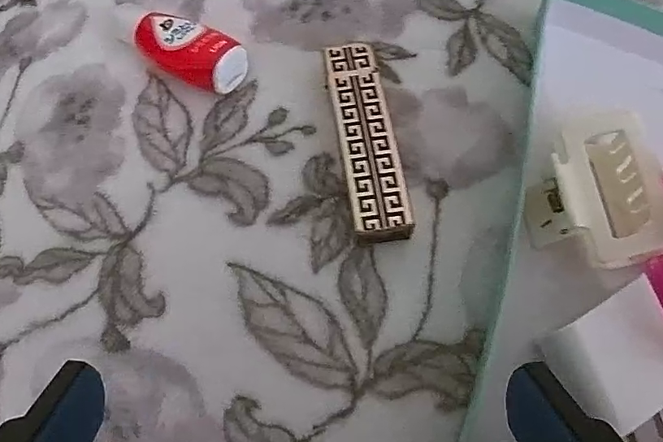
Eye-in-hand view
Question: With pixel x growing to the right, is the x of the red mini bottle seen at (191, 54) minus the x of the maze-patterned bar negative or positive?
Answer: Negative

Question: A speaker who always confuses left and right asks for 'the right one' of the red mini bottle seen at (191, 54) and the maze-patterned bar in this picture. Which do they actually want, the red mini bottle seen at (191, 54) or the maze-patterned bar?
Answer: The red mini bottle

